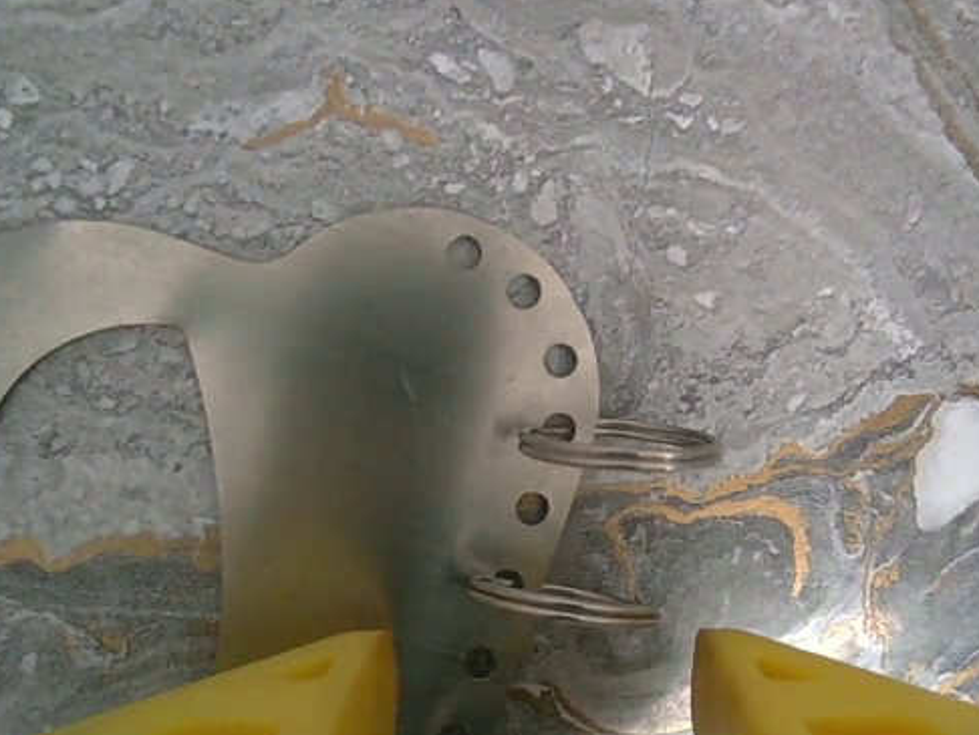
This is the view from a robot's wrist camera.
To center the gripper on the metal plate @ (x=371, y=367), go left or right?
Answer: left
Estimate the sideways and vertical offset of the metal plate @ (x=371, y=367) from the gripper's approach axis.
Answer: Shift 21 mm to the left and 32 mm up.
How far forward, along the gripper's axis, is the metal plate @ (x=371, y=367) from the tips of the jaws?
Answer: 17 mm more.
